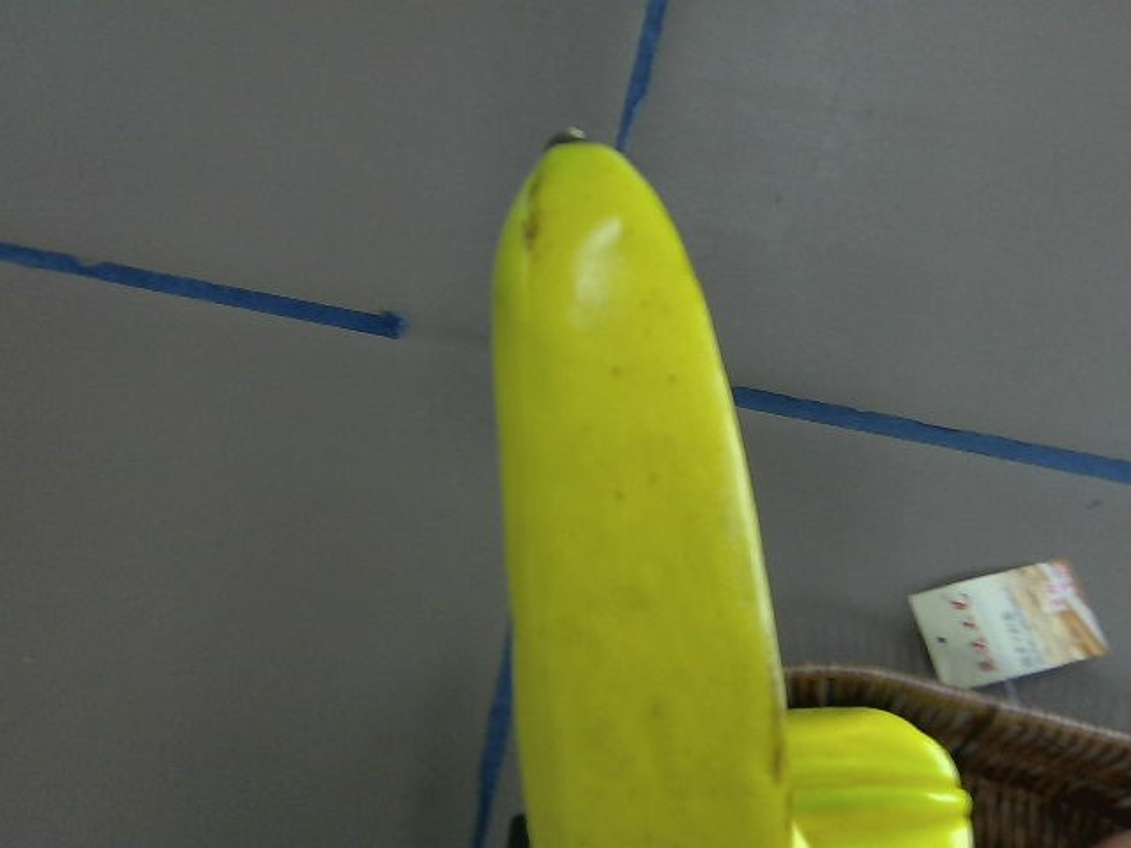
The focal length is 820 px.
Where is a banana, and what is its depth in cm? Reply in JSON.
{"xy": [649, 702], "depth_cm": 11.5}
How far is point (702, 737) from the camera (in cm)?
11.4
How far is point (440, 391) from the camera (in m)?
0.403
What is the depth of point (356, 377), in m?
0.408
